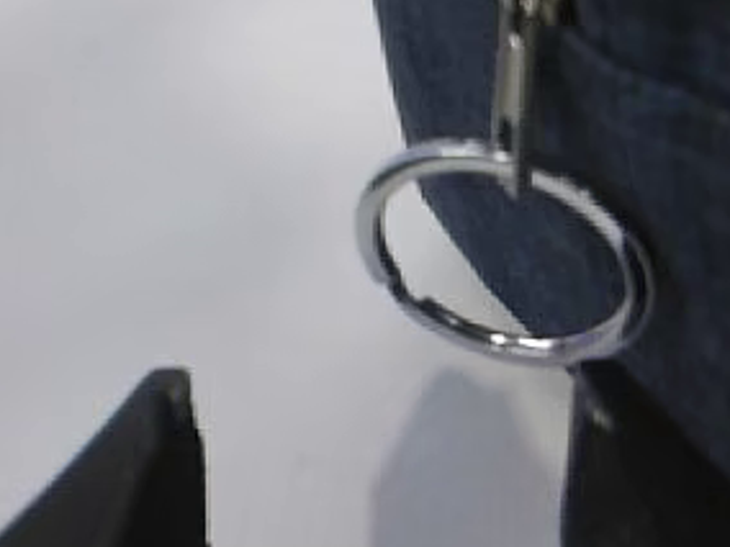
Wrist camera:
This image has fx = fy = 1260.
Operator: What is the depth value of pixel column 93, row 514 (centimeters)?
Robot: ~9.1 centimeters
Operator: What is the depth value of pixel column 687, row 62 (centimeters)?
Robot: ~9.8 centimeters
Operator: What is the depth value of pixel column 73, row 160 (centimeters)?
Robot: ~23.6 centimeters
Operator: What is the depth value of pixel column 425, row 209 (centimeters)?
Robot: ~21.0 centimeters
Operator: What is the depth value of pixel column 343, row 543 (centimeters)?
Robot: ~17.8 centimeters
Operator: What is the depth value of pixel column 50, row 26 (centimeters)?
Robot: ~26.2 centimeters
